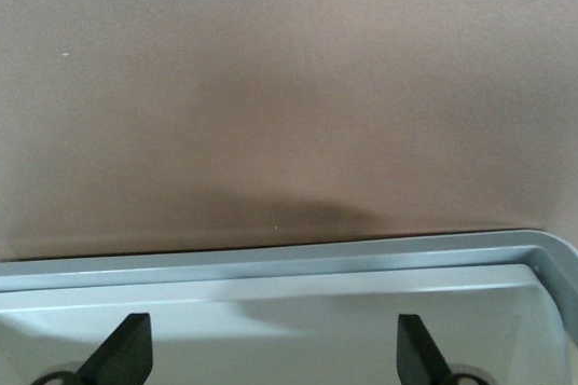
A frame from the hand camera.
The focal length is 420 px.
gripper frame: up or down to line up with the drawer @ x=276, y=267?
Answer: up
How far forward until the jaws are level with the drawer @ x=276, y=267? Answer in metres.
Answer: 0.016
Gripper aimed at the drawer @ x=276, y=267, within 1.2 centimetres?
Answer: Nope
